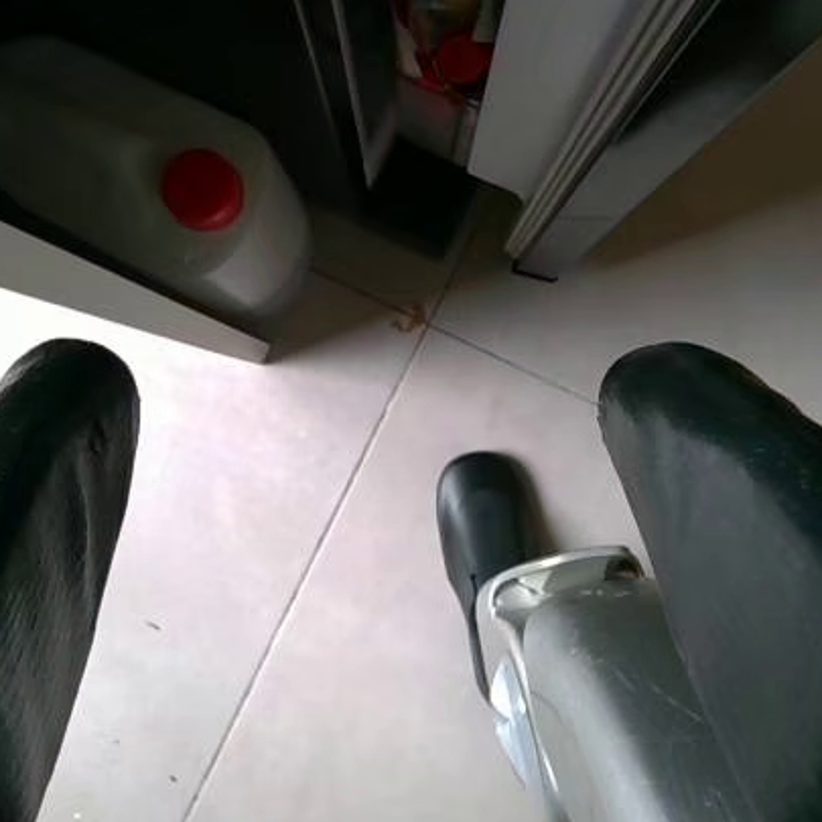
From the image, the width of the red cap at column 199, row 181 is estimated at four centimetres.
The red cap at column 199, row 181 is at a depth of forty-four centimetres.
